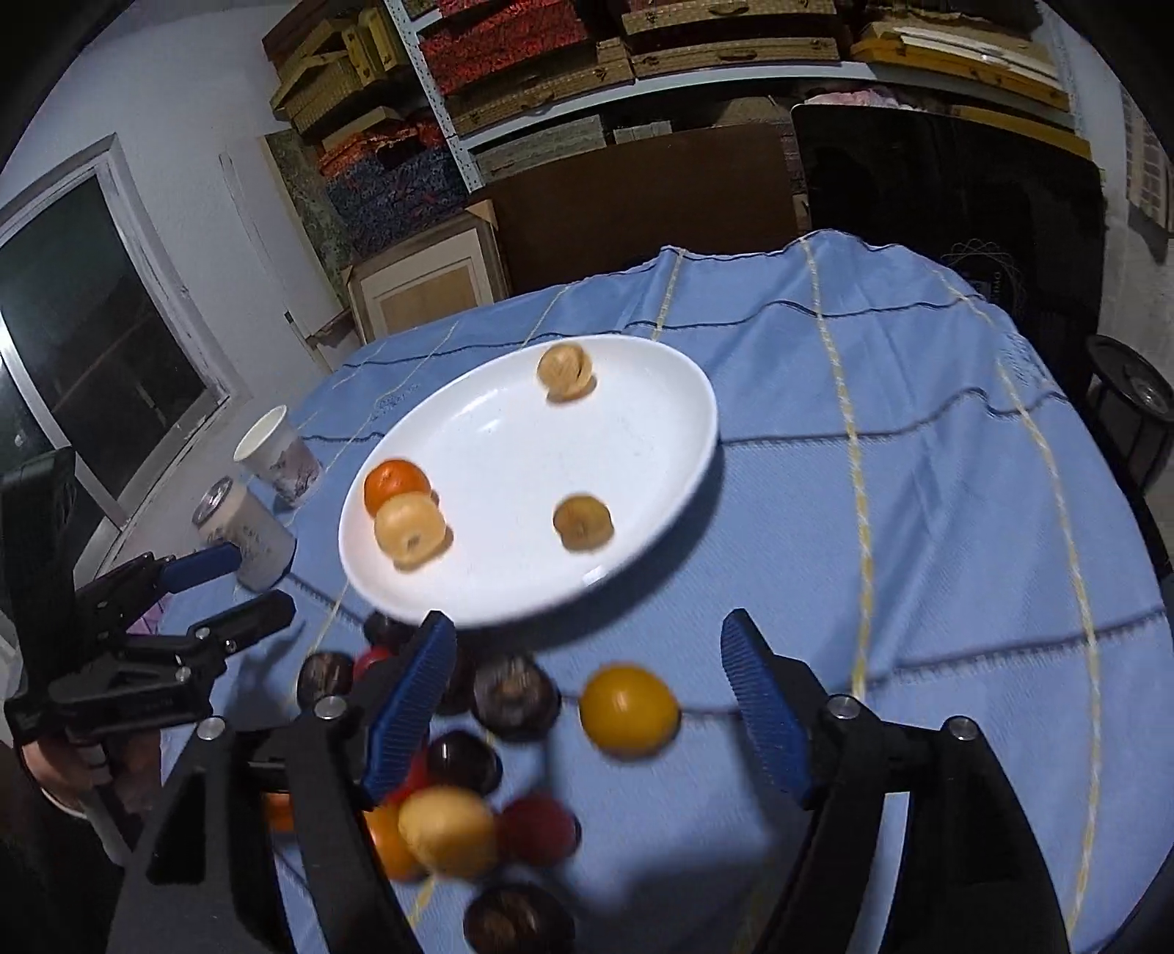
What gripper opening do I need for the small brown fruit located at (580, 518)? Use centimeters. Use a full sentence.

Measured across, the small brown fruit located at (580, 518) comes to 2.7 cm.

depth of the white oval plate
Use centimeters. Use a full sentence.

Measured from the camera, the white oval plate is 31.9 cm away.

